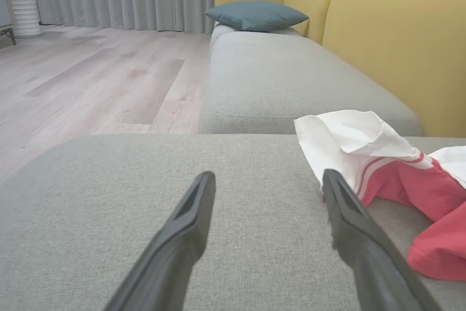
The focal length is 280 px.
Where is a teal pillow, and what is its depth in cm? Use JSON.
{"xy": [253, 15], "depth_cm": 156.2}
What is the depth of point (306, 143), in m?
0.312
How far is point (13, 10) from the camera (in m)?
2.351
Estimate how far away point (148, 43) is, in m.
2.697
